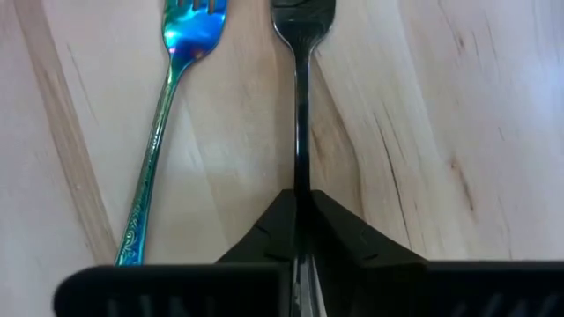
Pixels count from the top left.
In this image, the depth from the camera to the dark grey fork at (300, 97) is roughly 8.5 centimetres.
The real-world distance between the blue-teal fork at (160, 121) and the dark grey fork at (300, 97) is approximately 4.3 centimetres.
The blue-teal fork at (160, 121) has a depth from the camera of 8.8 centimetres.
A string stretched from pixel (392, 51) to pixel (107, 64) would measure 8.7 centimetres.
